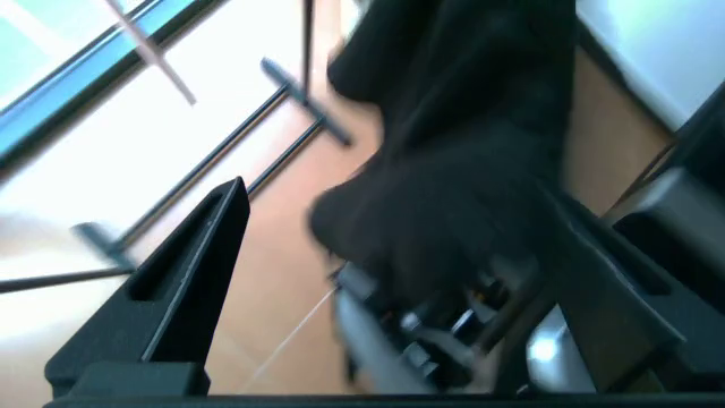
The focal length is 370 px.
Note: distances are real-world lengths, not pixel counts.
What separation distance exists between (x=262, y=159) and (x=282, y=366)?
25.71 inches

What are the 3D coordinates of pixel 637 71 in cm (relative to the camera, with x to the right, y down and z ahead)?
(103.1, -48.7, 135.2)

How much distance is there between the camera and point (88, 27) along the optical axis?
1118mm

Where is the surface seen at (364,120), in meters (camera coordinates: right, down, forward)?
(0.021, -0.285, 1.271)

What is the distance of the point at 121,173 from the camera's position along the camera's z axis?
3.737 feet

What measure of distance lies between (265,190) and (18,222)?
2.349ft

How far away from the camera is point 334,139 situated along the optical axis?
1254 millimetres

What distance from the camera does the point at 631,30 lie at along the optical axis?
1276 millimetres

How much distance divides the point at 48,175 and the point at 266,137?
0.657 metres

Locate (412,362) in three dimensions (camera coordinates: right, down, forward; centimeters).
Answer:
(13.9, 39.9, 93.0)

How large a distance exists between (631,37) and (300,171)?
125.2 centimetres

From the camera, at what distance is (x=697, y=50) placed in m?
1.175

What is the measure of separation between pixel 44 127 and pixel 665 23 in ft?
6.457

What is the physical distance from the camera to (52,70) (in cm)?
110.6

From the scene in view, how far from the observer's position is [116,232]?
3.653ft

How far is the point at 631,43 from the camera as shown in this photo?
1.308 metres

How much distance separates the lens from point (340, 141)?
1.252 meters

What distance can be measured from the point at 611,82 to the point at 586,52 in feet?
0.493
